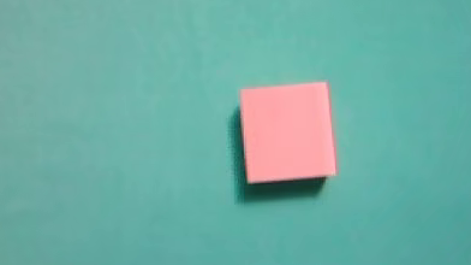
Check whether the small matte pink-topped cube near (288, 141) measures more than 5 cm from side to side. No.
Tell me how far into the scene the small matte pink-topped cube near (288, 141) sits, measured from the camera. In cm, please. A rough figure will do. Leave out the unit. 19
